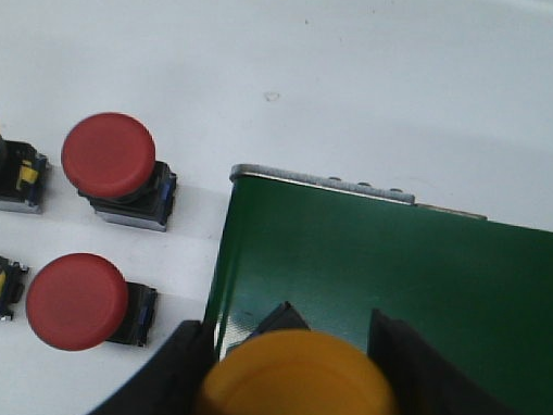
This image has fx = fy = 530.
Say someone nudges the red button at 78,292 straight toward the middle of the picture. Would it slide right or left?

Right.

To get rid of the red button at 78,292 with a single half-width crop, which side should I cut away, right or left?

Left.

